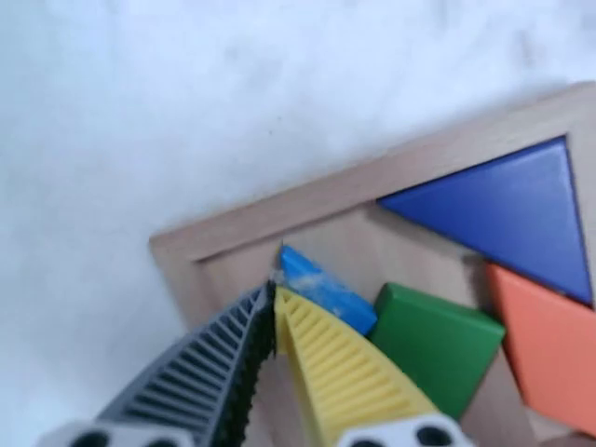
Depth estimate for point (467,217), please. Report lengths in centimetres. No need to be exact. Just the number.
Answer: 11
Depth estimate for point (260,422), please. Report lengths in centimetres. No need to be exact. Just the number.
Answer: 14
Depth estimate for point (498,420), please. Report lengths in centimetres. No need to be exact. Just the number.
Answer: 13
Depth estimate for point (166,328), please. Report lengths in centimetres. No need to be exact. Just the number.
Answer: 13
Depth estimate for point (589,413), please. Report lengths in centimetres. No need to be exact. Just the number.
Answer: 13
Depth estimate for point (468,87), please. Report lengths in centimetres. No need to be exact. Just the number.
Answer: 11
